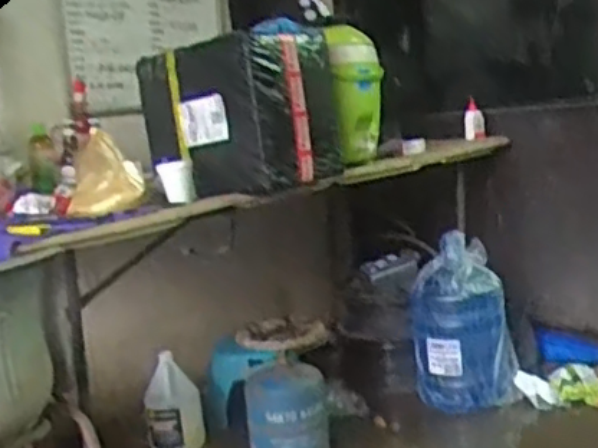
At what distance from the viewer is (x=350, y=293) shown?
2607 millimetres

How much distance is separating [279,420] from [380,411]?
544 millimetres

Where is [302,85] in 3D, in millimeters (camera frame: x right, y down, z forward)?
(8, -304, 1861)

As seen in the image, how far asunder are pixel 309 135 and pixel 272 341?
563 mm

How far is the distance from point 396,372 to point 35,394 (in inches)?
47.29

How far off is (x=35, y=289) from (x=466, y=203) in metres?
1.574

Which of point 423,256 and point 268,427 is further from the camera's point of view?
point 423,256

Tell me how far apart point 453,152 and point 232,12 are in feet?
2.741

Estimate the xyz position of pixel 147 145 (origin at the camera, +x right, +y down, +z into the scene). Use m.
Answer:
(-0.346, -0.179, 1.955)

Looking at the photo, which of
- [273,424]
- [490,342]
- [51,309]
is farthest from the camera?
[490,342]

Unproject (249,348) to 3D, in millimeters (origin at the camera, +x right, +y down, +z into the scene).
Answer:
(-125, 314, 2151)

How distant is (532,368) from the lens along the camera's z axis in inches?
102.15

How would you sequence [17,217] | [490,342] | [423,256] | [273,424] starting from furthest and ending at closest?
[423,256] > [490,342] > [273,424] > [17,217]

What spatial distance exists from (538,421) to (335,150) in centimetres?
103.7

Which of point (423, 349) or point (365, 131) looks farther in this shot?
point (423, 349)

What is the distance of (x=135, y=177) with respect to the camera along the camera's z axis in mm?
1831

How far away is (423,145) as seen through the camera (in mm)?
2475

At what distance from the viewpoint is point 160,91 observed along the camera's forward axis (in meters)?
1.889

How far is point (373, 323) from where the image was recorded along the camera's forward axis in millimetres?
2543

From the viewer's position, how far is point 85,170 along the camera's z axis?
1818mm

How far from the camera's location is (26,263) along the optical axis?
141.0 cm

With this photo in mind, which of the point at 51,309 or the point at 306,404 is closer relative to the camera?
the point at 51,309

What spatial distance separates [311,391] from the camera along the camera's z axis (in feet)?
6.920
